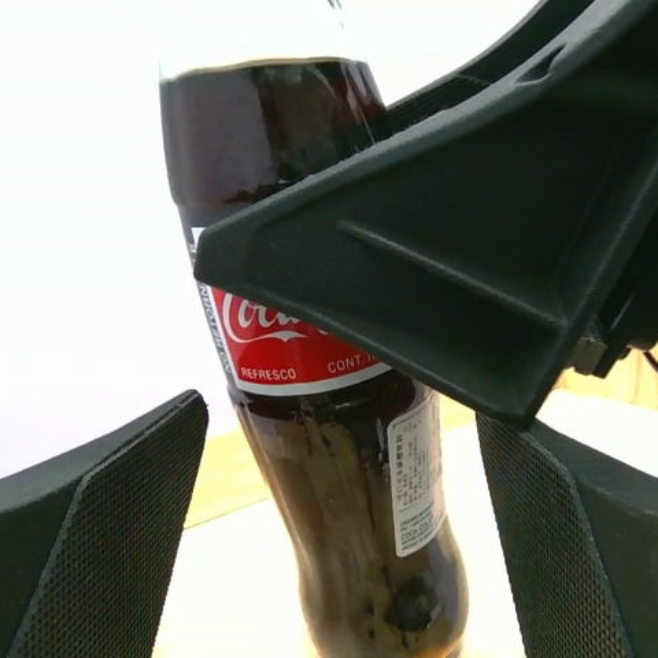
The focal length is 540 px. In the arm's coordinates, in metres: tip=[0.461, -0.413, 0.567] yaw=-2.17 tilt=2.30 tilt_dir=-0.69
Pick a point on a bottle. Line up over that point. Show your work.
Bottle: at (267, 103)
Going straight down, the gripper lands at: (353, 529)
Offset right in the picture ≈ -0.006 m
Offset up in the picture ≈ -0.026 m (measured in the arm's xy plane; from this camera angle, the point appears above the landing spot)
Picture right, in the arm's axes = (cos(yaw), sin(yaw)) = (cos(-2.17), sin(-2.17)) = (-0.564, -0.826)
Picture up, in the arm's axes = (-sin(yaw), cos(yaw)) = (0.826, -0.564)
Move = offset right * picture right + offset up * picture up = -0.006 * (-0.564, -0.826) + (-0.026) * (0.826, -0.564) = (-0.018, 0.020) m
Goal = tip + move = (0.461, -0.413) + (-0.018, 0.020) = (0.443, -0.393) m
Length of the move = sqrt((-0.018)^2 + 0.020^2) = 0.027 m
Lined up before moving (within 0.02 m)? 0.027 >= 0.02, so no
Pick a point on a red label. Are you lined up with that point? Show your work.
Red label: at (280, 355)
Going straight down, the gripper lands at: (353, 529)
Offset right in the picture ≈ -0.012 m
Offset up in the picture ≈ -0.016 m (measured in the arm's xy plane; from this camera angle, the point appears above the landing spot)
Picture right, in the arm's axes = (cos(yaw), sin(yaw)) = (cos(-2.17), sin(-2.17)) = (-0.564, -0.826)
Picture up, in the arm's axes = (-sin(yaw), cos(yaw)) = (0.826, -0.564)
Move = offset right * picture right + offset up * picture up = -0.012 * (-0.564, -0.826) + (-0.016) * (0.826, -0.564) = (-0.006, 0.019) m
Goal = tip + move = (0.461, -0.413) + (-0.006, 0.019) = (0.455, -0.394) m
Length of the move = sqrt((-0.006)^2 + 0.019^2) = 0.01992 m
Lined up (within 0.02 m)? 0.01992 < 0.02, so yes
